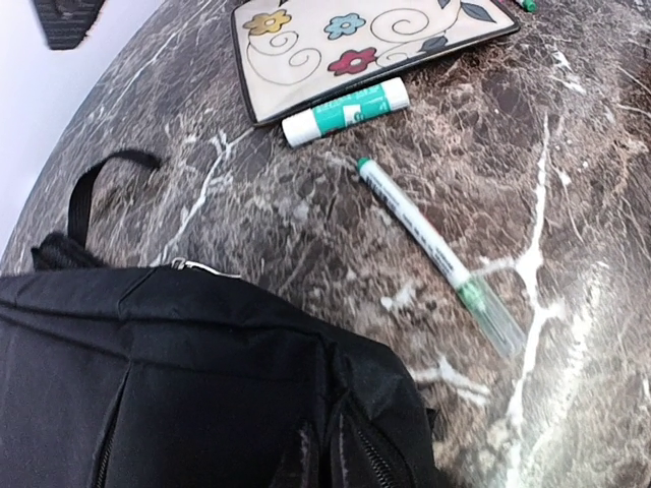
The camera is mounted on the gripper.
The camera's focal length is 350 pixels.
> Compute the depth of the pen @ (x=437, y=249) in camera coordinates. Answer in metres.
That's 0.163 metres.
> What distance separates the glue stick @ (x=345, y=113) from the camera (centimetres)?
Its depth is about 20.7 centimetres.
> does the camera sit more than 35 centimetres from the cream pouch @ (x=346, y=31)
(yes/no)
no
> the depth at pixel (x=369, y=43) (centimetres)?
Somewhere near 23.2 centimetres.
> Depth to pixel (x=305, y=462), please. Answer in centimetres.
7.0 centimetres.
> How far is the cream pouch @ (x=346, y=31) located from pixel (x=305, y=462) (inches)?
Just about 11.3 inches.
